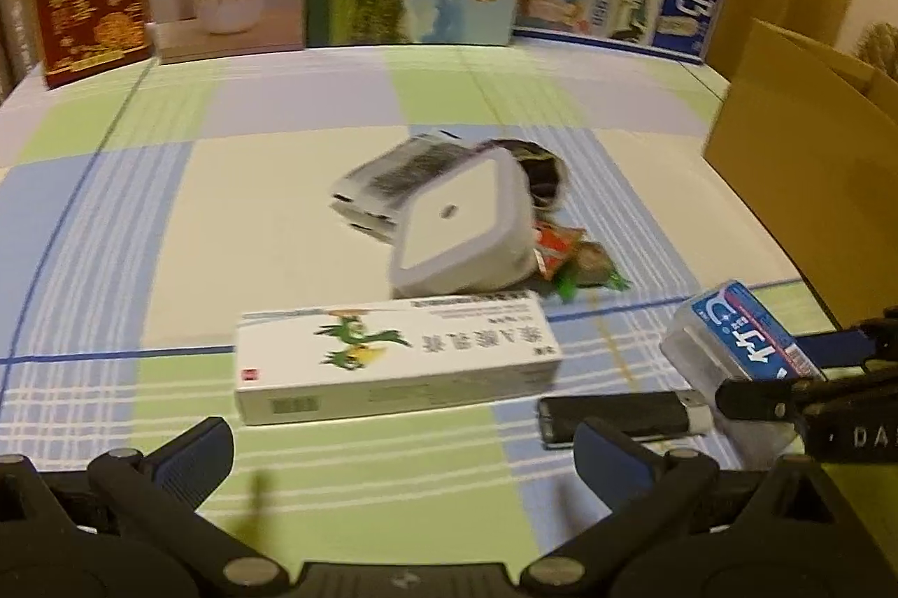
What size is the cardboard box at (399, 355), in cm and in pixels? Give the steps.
Physical span ~ 12.4 cm
Opposite edges: (238, 371), (556, 341)
Span in the image = sqrt((556 - 238)**2 + (371 - 341)**2) = 319 px
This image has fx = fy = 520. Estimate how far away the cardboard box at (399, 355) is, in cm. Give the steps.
Depth = focal length * physical span / span in the image = 520 * 12.4 / 319 = 20.2 cm
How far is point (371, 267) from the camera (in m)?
0.255
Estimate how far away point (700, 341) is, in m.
0.211
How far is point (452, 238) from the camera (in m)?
0.211
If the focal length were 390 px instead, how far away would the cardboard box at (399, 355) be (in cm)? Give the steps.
Depth = focal length * physical span / span in the image = 390 * 12.4 / 319 = 15.2 cm
